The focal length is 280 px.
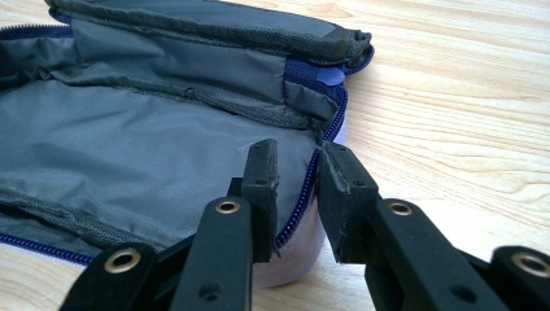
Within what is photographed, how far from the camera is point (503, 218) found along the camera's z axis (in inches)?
5.24

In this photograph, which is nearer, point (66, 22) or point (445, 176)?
point (445, 176)

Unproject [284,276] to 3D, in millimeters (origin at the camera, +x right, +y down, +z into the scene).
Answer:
(4, 44, 101)

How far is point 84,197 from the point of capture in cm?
13.2

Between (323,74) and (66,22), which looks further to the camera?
(66,22)

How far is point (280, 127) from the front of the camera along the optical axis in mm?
160

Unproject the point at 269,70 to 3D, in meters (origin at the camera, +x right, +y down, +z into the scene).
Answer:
(-0.003, -0.044, 0.145)

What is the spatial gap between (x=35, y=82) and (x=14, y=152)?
0.07 meters

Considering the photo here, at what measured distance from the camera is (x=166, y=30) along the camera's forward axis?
0.535ft

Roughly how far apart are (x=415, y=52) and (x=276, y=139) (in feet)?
0.45

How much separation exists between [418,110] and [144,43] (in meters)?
0.17

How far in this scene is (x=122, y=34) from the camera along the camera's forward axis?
0.18 m

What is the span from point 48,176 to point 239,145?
0.10m

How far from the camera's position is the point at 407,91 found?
0.19m

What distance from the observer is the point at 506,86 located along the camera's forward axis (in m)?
0.19

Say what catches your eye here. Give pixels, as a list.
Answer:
- blue zipper (305, 195)

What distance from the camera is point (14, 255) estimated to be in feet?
0.41
